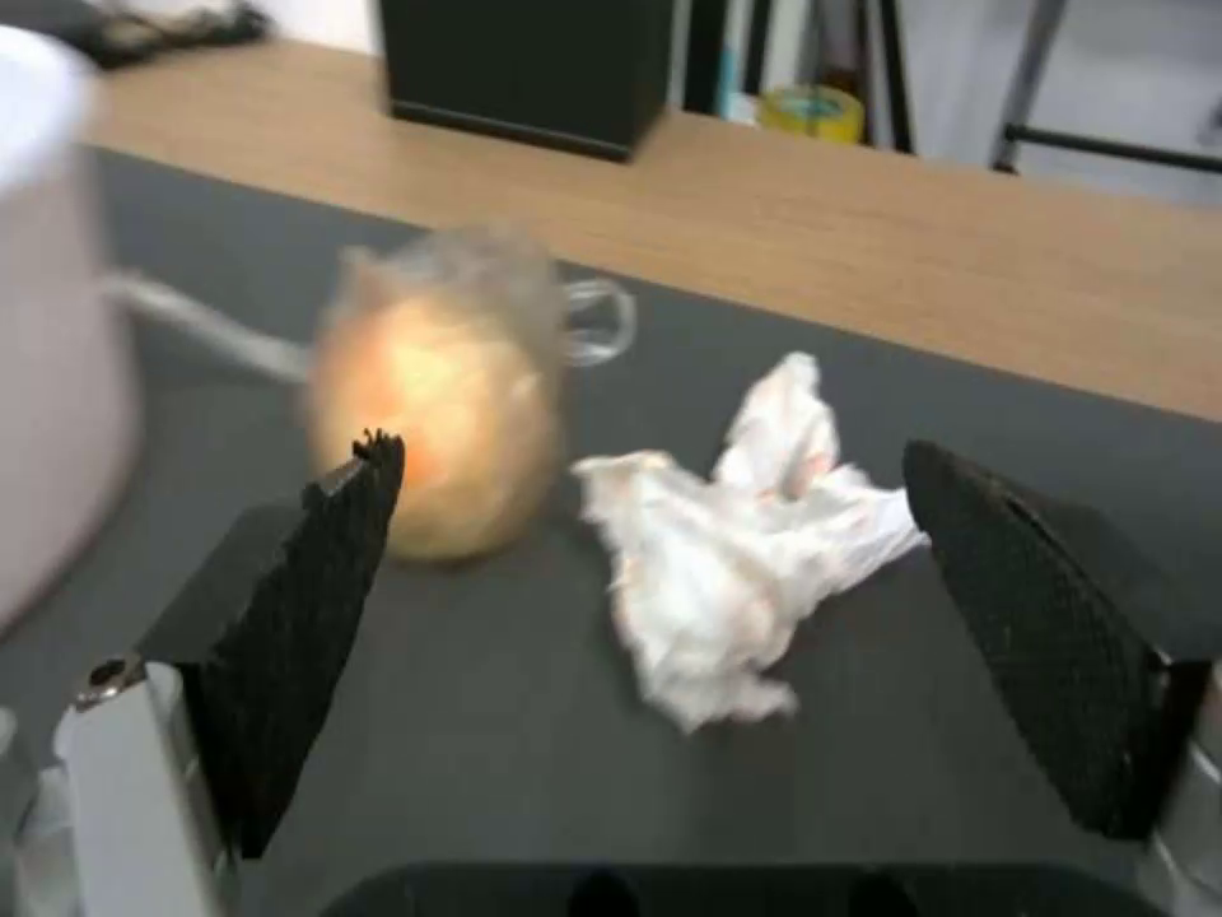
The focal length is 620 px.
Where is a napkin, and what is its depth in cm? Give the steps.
Location: (738, 562)
Edges: (615, 622), (879, 489)
Size in pixels = √((879 − 615)² + (622 − 489)²) = 296 px
Real size ≈ 8.1 cm
Distance = focal length × real size / size in pixels = 620 × 8.1 / 296 = 17.0 cm
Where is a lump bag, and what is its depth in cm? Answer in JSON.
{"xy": [439, 396], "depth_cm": 18.2}
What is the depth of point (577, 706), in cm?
16.2
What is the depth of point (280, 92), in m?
0.474
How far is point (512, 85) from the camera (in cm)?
43.8
